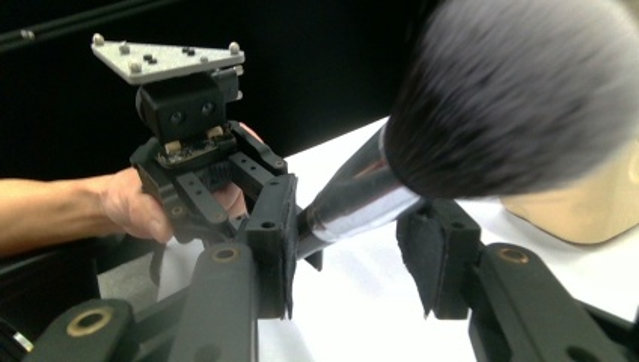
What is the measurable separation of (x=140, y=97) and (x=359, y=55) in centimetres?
74.1

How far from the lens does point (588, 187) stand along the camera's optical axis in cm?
20.1

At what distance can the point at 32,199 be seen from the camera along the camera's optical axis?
0.918ft

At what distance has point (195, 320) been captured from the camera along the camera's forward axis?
52 millimetres

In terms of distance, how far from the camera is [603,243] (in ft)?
0.74

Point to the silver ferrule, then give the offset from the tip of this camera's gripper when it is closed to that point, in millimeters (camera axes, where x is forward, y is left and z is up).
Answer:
(362, 216), offset (-33, -2, -2)

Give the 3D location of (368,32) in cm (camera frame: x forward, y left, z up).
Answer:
(82.8, -12.6, 37.5)

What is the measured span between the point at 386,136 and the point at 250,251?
3.8 cm

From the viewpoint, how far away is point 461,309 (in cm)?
7.8

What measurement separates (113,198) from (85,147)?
25.01 inches

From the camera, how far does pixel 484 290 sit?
0.218 feet

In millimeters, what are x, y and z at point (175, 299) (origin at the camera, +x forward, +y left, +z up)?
(67, 29, -24)

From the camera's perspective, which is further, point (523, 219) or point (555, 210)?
point (523, 219)

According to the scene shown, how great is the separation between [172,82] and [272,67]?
64.6 cm

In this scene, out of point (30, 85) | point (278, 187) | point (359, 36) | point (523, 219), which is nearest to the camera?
point (278, 187)

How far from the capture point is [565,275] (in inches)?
8.39

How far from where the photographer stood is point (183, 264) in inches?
13.66

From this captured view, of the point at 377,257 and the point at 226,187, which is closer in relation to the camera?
the point at 226,187
